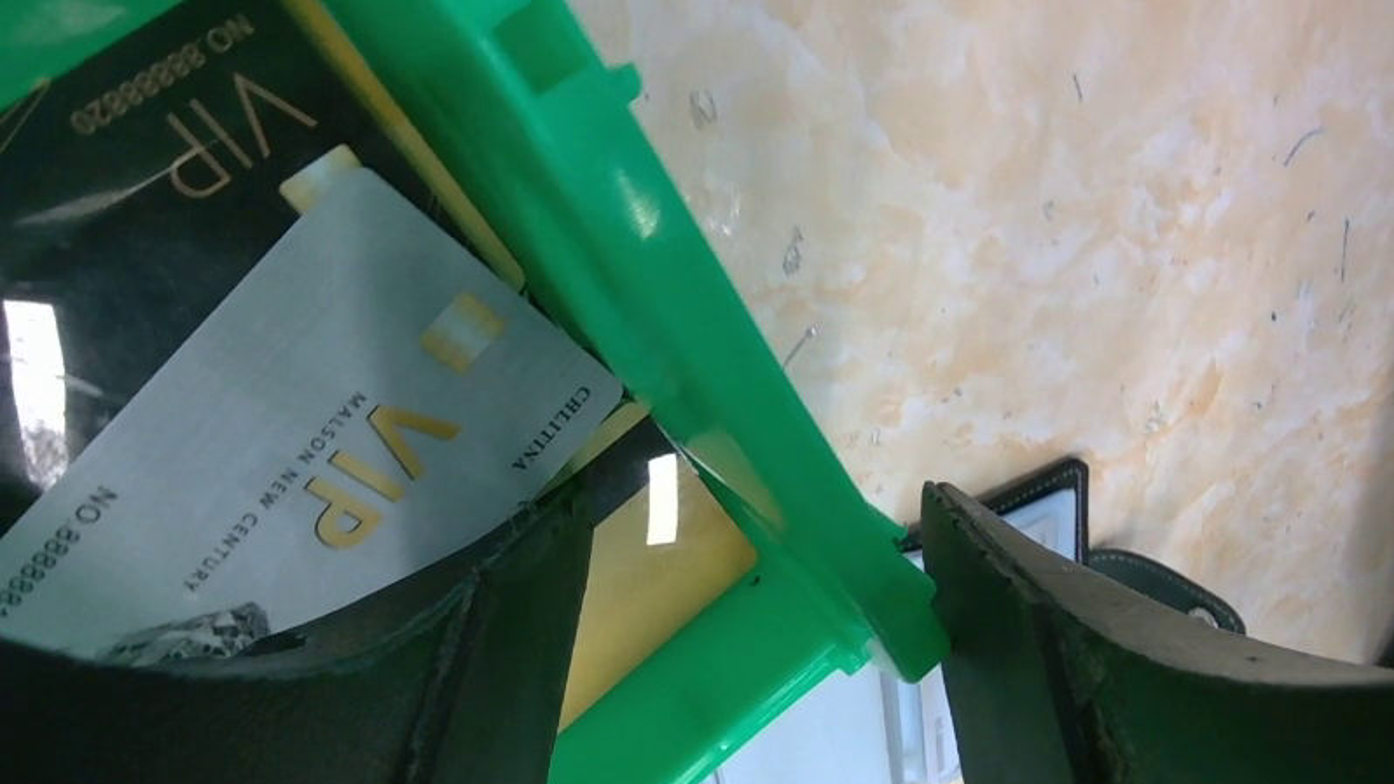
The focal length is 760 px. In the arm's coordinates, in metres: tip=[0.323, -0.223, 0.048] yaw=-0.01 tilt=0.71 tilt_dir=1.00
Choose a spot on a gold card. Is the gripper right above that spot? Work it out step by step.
Gold card: pixel (655, 580)
Where the gripper would land: (752, 503)
Gap right in the picture ≈ -0.014 m
Gap up in the picture ≈ -0.024 m
Picture right, in the arm's axes = (cos(yaw), sin(yaw)) = (cos(-0.01), sin(-0.01)) = (1.000, -0.010)
Picture up, in the arm's axes = (-sin(yaw), cos(yaw)) = (0.010, 1.000)
Move = gap right × picture right + gap up × picture up = -0.014 × (1.000, -0.010) + (-0.024) × (0.010, 1.000) = (-0.014, -0.024) m
Goal = tip + move = (0.323, -0.223) + (-0.014, -0.024) = (0.309, -0.247) m
Length of the move = √((-0.014)² + (-0.024)²) = 0.028 m
Lined up (within 0.02 m)? 0.028 ≥ 0.02, so no
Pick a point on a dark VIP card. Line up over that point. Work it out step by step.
Dark VIP card: pixel (158, 144)
Where the gripper would land: (752, 503)
Gap right in the picture ≈ -0.087 m
Gap up in the picture ≈ 0.066 m
Picture right, in the arm's axes = (cos(yaw), sin(yaw)) = (cos(-0.01), sin(-0.01)) = (1.000, -0.010)
Picture up, in the arm's axes = (-sin(yaw), cos(yaw)) = (0.010, 1.000)
Move = gap right × picture right + gap up × picture up = -0.087 × (1.000, -0.010) + 0.066 × (0.010, 1.000) = (-0.086, 0.067) m
Goal = tip + move = (0.323, -0.223) + (-0.086, 0.067) = (0.237, -0.156) m
Length of the move = √((-0.086)² + 0.067²) = 0.109 m
Lined up to begin with (within 0.02 m)? 0.109 ≥ 0.02, so no
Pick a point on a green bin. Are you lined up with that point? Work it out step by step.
Green bin: pixel (699, 388)
Where the gripper would land: (752, 503)
Gap right in the picture ≈ -0.028 m
Gap up in the picture ≈ 0.038 m
Picture right, in the arm's axes = (cos(yaw), sin(yaw)) = (cos(-0.01), sin(-0.01)) = (1.000, -0.010)
Picture up, in the arm's axes = (-sin(yaw), cos(yaw)) = (0.010, 1.000)
Move = gap right × picture right + gap up × picture up = -0.028 × (1.000, -0.010) + 0.038 × (0.010, 1.000) = (-0.028, 0.038) m
Goal = tip + move = (0.323, -0.223) + (-0.028, 0.038) = (0.295, -0.185) m
Length of the move = √((-0.028)² + 0.038²) = 0.047 m
Lined up (within 0.02 m)? 0.047 ≥ 0.02, so no
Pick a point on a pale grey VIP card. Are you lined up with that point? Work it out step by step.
Pale grey VIP card: pixel (315, 458)
Where the gripper would land: (752, 503)
Gap right in the picture ≈ -0.074 m
Gap up in the picture ≈ 0.020 m
Picture right, in the arm's axes = (cos(yaw), sin(yaw)) = (cos(-0.01), sin(-0.01)) = (1.000, -0.010)
Picture up, in the arm's axes = (-sin(yaw), cos(yaw)) = (0.010, 1.000)
Move = gap right × picture right + gap up × picture up = -0.074 × (1.000, -0.010) + 0.020 × (0.010, 1.000) = (-0.074, 0.021) m
Goal = tip + move = (0.323, -0.223) + (-0.074, 0.021) = (0.249, -0.202) m
Length of the move = √((-0.074)² + 0.021²) = 0.077 m
Lined up (within 0.02 m)? 0.077 ≥ 0.02, so no
